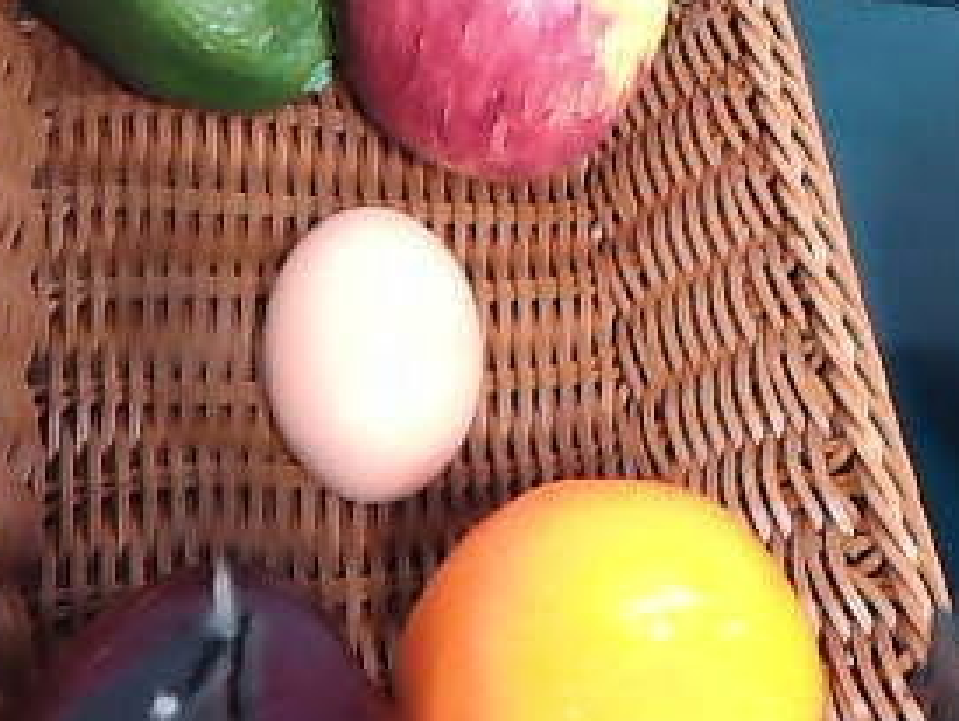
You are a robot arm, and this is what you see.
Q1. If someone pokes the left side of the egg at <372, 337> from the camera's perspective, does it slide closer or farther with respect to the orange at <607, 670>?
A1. closer

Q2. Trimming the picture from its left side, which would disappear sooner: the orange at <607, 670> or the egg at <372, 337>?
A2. the egg

